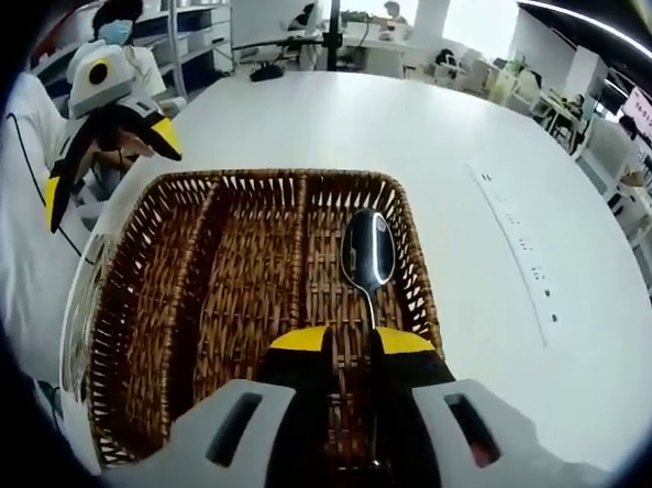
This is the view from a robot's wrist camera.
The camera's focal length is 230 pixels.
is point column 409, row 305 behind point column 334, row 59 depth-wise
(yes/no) No.
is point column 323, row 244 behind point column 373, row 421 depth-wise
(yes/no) Yes.
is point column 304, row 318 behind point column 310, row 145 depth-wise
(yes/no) No.
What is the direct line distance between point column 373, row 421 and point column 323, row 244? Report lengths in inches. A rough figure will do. 6
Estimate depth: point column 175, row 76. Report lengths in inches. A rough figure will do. 55
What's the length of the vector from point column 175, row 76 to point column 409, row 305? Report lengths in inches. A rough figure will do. 99
